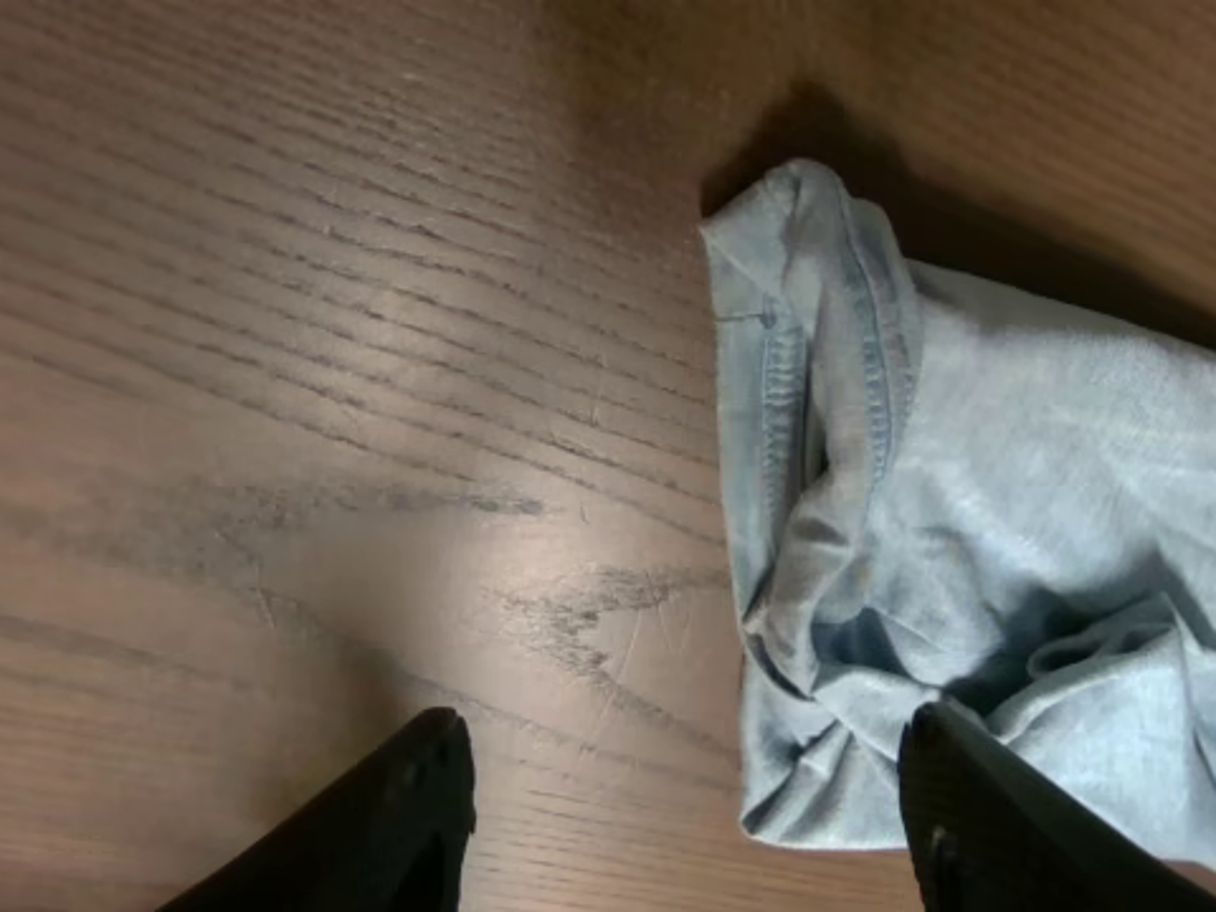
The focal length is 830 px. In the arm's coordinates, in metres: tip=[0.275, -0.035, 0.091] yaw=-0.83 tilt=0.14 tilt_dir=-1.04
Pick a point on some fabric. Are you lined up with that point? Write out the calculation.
Fabric: pixel (1083, 535)
Spot straight below the gripper: (622, 391)
Gap right in the image ≈ 0.116 m
Gap up in the image ≈ -0.041 m
Image right, in the arm's axes = (cos(yaw), sin(yaw)) = (cos(-0.83), sin(-0.83)) = (0.675, -0.738)
Image up, in the arm's axes = (-sin(yaw), cos(yaw)) = (0.738, 0.675)
Move = gap right · image right + gap up · image up = 0.116 · (0.675, -0.738) + (-0.041) · (0.738, 0.675) = (0.048, -0.113) m
New position = tip + move = (0.275, -0.035) + (0.048, -0.113) = (0.323, -0.148) m
Length of the move = √(0.048² + (-0.113)²) = 0.123 m
Lined up (within 0.02 m)? 0.123 ≥ 0.02, so no
